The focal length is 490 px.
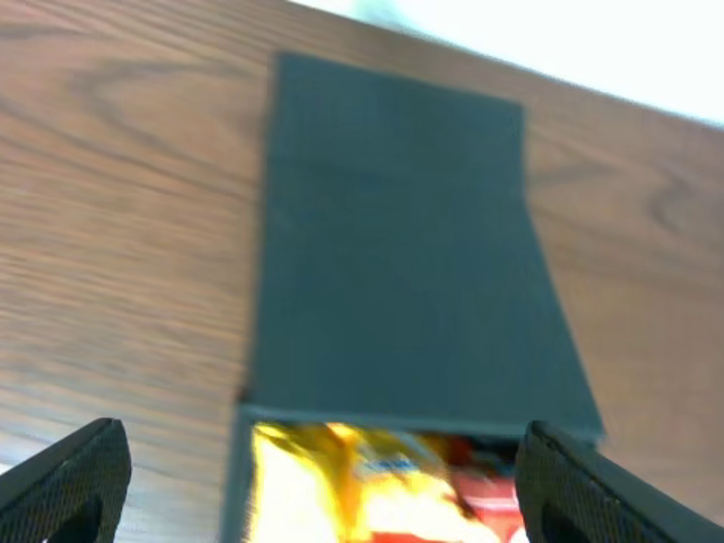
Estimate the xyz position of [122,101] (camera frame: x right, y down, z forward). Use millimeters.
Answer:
(-156, -111, 306)

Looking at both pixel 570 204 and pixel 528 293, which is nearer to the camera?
pixel 528 293

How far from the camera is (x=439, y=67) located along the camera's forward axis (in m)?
0.38

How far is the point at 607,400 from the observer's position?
38.6cm

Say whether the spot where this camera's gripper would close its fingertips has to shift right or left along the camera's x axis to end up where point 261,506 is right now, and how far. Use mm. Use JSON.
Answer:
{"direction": "left", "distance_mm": 38}

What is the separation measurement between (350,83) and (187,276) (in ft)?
0.60

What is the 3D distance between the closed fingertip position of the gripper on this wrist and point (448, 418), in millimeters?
177

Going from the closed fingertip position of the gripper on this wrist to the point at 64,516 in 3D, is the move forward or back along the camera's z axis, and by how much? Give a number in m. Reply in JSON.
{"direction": "back", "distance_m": 0.024}

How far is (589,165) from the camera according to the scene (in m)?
0.41

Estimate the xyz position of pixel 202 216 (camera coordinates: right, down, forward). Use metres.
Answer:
(-0.104, -0.036, 0.312)

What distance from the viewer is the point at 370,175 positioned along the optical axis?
0.35 metres

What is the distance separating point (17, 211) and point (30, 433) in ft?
0.43

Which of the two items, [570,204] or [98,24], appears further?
[570,204]

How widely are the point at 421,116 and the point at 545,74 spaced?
0.12 metres

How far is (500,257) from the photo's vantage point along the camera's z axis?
34.1 centimetres

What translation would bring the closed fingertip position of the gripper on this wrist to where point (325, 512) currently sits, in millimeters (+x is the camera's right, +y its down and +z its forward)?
(-9, 80, 137)

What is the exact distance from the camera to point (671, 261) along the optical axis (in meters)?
0.42

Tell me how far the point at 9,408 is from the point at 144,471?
85 mm

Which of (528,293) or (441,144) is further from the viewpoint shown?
(441,144)

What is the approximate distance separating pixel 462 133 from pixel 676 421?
0.28m

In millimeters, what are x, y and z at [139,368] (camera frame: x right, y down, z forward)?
(-136, 59, 287)

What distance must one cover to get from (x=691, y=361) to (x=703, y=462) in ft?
0.26

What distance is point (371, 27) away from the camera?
372 millimetres

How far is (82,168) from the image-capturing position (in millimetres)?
292

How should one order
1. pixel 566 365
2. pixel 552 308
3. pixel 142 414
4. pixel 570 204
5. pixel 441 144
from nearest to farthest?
pixel 142 414 → pixel 566 365 → pixel 552 308 → pixel 441 144 → pixel 570 204

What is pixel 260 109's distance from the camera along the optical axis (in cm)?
33.4

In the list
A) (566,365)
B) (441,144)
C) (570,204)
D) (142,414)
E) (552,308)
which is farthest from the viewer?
(570,204)
